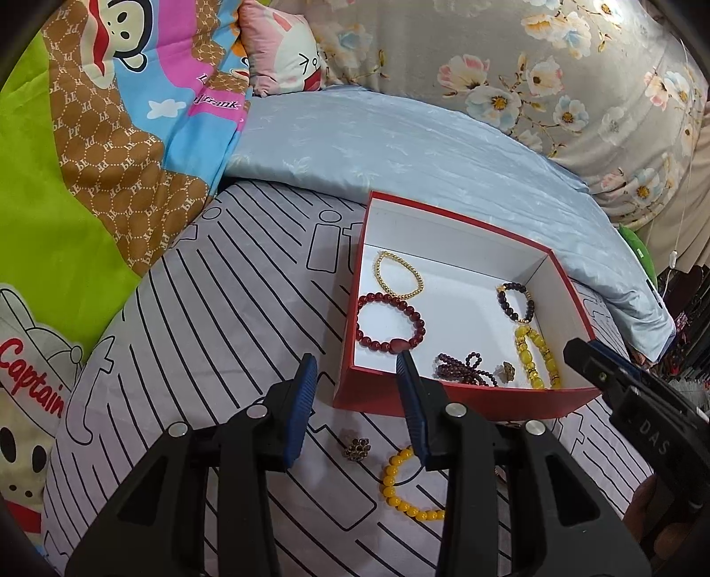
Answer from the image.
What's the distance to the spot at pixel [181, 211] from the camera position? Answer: 270 millimeters.
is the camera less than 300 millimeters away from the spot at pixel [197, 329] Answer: Yep.
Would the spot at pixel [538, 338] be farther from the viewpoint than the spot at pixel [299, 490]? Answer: Yep.
